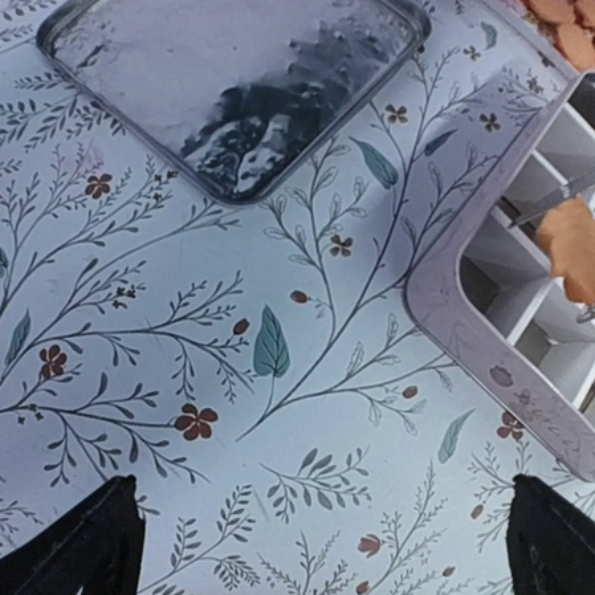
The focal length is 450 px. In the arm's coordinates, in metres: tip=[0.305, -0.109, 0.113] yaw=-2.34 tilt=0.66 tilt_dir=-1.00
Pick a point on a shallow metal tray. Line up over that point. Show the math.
Shallow metal tray: pixel (235, 73)
Going straight down, the gripper lands at: (283, 436)
Gap right in the picture ≈ -0.030 m
Gap up in the picture ≈ 0.188 m
Picture right, in the arm's axes = (cos(yaw), sin(yaw)) = (cos(-2.34), sin(-2.34)) = (-0.696, -0.718)
Picture up, in the arm's axes = (-sin(yaw), cos(yaw)) = (0.718, -0.696)
Move = gap right × picture right + gap up × picture up = -0.030 × (-0.696, -0.718) + 0.188 × (0.718, -0.696) = (0.156, -0.109) m
Goal = tip + move = (0.305, -0.109) + (0.156, -0.109) = (0.461, -0.218) m
Distance to move = √(0.156² + (-0.109)²) = 0.190 m
Lined up before moving (within 0.02 m)? 0.190 ≥ 0.02, so no
